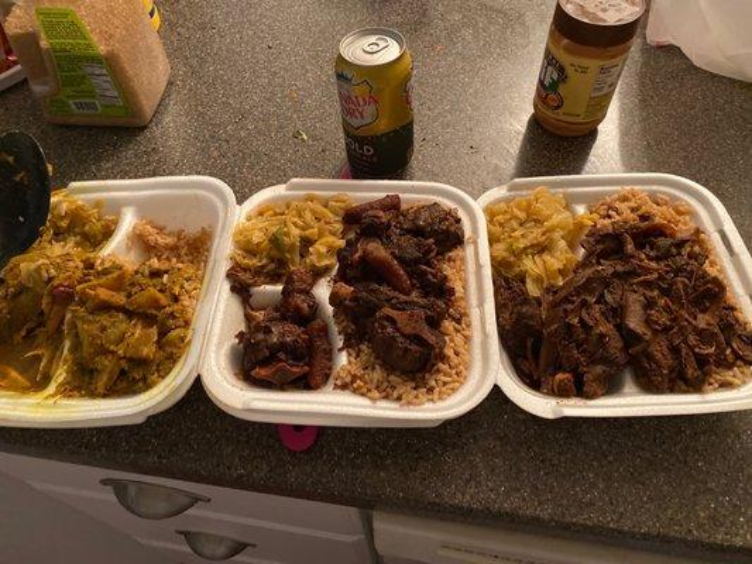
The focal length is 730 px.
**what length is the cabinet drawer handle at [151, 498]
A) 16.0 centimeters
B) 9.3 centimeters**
B

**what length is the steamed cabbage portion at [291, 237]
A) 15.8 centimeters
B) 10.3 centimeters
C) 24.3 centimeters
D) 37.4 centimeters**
B

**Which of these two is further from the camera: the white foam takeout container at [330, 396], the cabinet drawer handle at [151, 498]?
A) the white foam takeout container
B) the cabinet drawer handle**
B

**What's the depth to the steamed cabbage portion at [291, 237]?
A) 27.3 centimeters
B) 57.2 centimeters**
B

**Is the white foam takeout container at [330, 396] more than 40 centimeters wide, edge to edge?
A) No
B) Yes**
A

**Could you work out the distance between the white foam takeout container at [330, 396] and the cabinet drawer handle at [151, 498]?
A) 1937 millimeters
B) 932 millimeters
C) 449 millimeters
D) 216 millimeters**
D

